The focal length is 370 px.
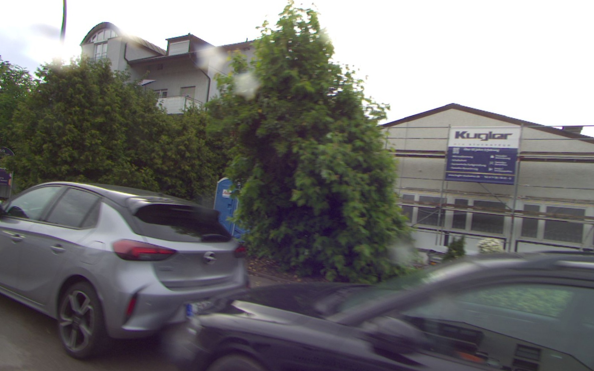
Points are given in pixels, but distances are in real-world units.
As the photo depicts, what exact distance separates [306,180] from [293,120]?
3.25ft

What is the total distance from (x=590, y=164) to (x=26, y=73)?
22.8 metres

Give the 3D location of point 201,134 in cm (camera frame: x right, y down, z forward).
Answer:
(-394, -205, 1605)

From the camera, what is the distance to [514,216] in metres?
12.8

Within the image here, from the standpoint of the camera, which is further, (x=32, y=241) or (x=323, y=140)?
(x=323, y=140)

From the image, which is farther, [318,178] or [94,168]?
[94,168]

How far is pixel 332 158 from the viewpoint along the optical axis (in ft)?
19.4

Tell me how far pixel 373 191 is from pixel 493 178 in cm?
879

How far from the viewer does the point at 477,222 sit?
46.9ft

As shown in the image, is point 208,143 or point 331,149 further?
point 208,143

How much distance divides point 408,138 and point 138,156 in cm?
1080

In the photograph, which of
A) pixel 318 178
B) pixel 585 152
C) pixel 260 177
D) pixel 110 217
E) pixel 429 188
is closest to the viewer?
pixel 110 217

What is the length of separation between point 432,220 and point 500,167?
11.2 ft

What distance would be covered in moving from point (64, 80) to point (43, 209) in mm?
9467

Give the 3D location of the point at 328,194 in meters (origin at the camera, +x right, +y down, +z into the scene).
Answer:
(0.54, 0.14, 6.27)

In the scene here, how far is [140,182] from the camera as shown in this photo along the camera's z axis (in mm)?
12333

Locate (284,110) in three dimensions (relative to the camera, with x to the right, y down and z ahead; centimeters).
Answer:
(-18, -115, 607)

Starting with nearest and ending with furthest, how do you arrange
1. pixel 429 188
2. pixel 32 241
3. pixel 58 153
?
pixel 32 241 → pixel 58 153 → pixel 429 188

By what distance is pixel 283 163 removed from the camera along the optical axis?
278 inches

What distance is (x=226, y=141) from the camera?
25.1ft

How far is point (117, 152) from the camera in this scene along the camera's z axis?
12.5 meters

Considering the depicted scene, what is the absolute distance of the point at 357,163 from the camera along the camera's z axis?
248 inches

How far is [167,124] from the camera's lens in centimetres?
1439
